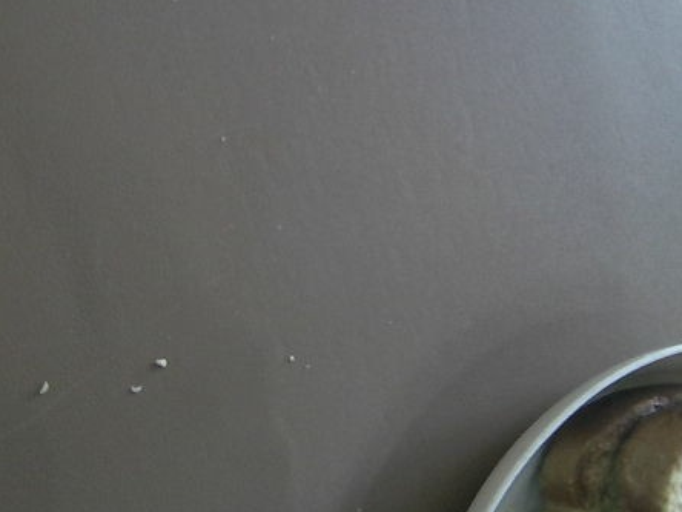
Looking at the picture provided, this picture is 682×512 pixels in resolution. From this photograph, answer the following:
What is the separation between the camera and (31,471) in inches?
6.68

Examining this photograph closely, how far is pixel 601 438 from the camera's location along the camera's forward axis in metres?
0.207

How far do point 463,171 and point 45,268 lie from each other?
0.395 feet

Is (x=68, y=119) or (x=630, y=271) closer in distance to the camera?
(x=68, y=119)

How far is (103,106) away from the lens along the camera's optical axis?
176 mm

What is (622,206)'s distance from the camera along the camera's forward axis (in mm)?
239

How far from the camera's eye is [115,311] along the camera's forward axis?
0.177 meters

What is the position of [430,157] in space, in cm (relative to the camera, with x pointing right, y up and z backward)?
(2.6, 2.9, -21.2)

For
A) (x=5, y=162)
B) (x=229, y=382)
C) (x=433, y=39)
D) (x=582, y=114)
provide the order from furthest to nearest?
(x=582, y=114)
(x=433, y=39)
(x=229, y=382)
(x=5, y=162)

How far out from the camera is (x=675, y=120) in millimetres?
248

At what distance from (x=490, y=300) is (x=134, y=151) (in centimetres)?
11.3

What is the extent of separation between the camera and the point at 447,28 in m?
0.214

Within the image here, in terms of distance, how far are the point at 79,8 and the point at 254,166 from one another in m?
0.058

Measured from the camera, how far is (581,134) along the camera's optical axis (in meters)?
0.232

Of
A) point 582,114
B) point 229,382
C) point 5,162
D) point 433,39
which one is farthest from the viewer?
point 582,114

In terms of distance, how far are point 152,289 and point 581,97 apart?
148 millimetres

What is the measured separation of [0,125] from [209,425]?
9.1cm

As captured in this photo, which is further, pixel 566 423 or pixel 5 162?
pixel 566 423

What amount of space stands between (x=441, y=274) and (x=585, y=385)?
51 millimetres

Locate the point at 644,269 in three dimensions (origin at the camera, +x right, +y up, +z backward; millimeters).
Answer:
(101, -5, -242)

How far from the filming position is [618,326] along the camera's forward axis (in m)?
0.238

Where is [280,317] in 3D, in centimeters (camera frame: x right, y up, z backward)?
(-1.7, -1.7, -19.4)
